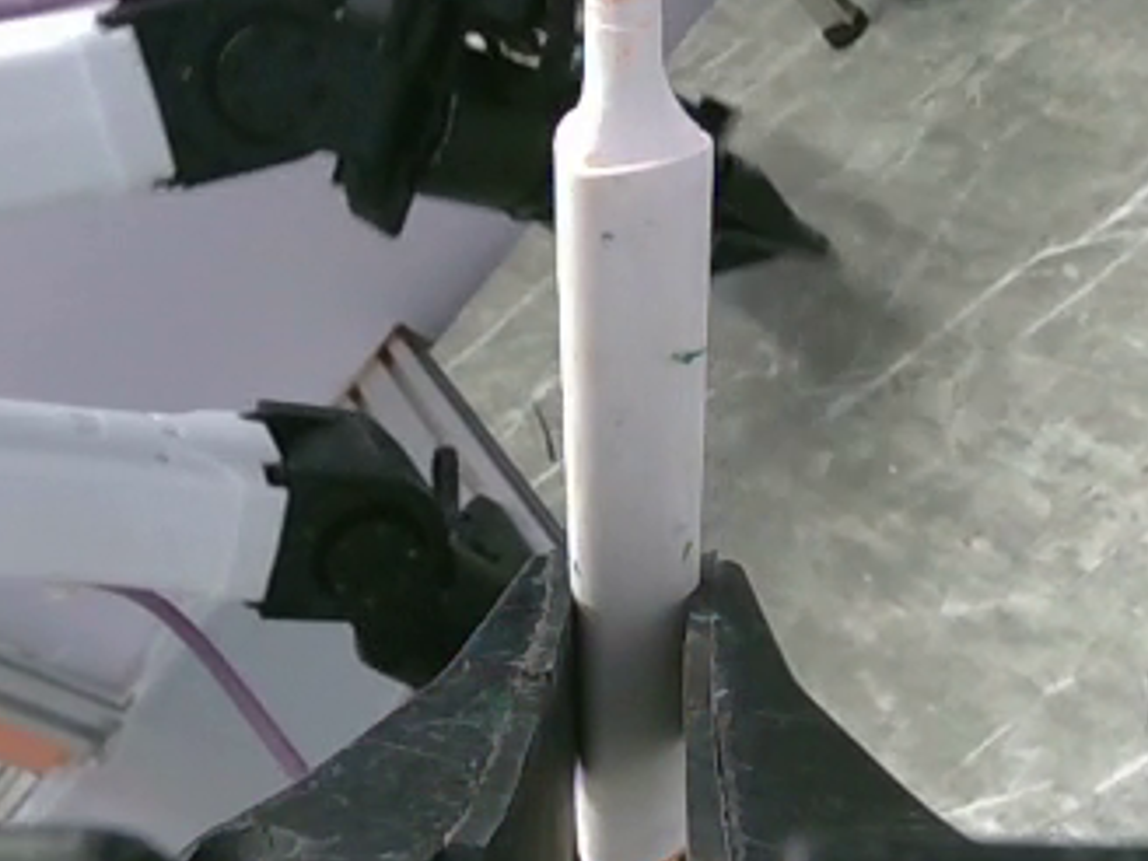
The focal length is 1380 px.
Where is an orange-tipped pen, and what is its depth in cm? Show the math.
Location: (635, 397)
Edge pixels: (561, 379), (705, 379)
Size in the image = 705 − 561 = 144 px
True size ≈ 1.2 cm
Distance from the camera = focal length × true size / size in the image = 1380 × 1.2 / 144 = 11.5 cm
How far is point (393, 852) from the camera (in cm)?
7.4
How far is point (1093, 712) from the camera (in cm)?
41.9
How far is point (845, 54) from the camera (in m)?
0.684
